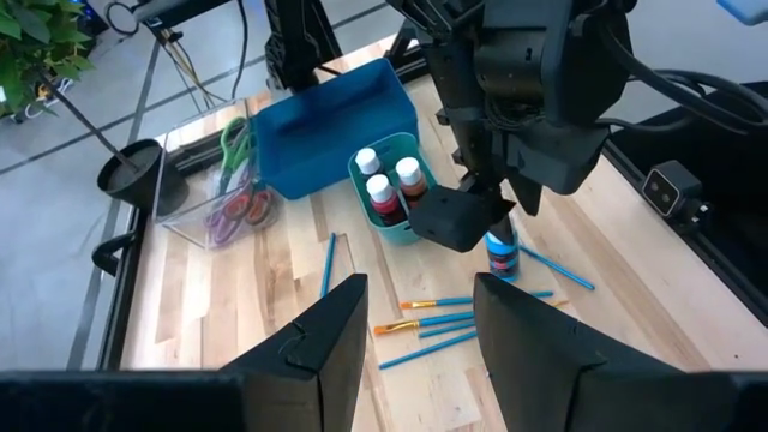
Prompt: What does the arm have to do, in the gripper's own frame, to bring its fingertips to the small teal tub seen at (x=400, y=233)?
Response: 0.4 cm right, then 12.6 cm down, then 35.2 cm forward

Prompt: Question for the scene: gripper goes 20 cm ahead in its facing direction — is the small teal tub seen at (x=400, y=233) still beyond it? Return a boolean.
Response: true

